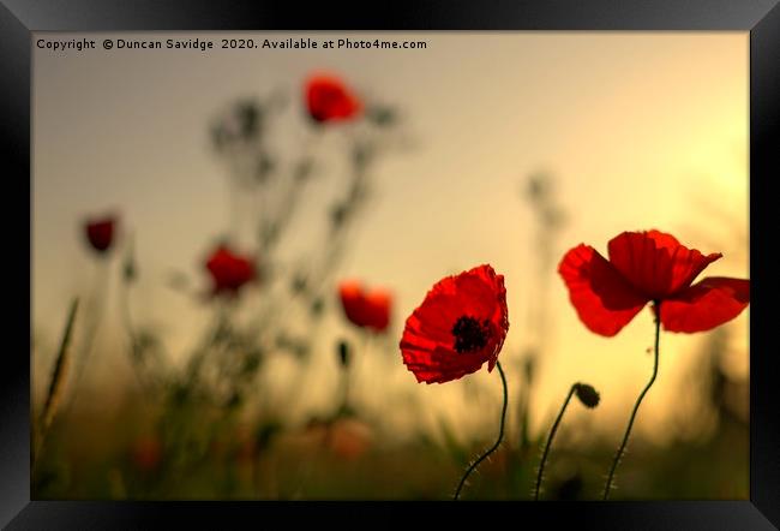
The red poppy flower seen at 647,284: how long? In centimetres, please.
7.2 cm

